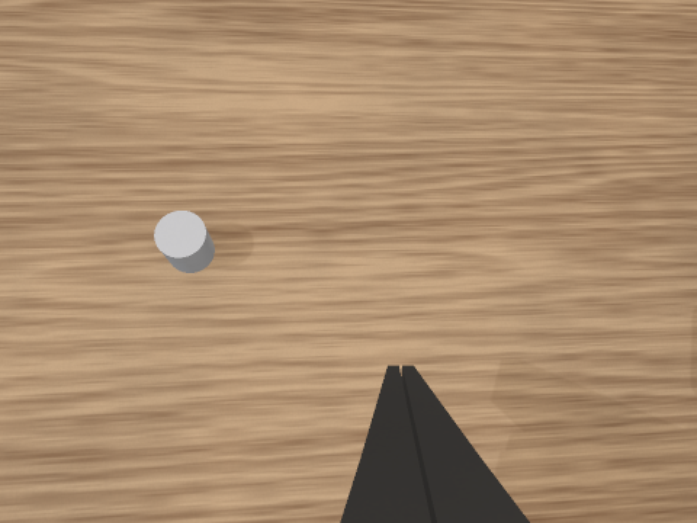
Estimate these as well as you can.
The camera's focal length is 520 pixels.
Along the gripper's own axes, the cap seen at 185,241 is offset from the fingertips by 0.069 metres left, 0.027 metres up and 0.056 metres forward.
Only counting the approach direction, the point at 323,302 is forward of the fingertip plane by 0.068 metres.
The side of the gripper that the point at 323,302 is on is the left.
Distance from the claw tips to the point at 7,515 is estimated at 0.135 metres.
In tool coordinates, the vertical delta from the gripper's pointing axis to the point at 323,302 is 0.002 metres up.
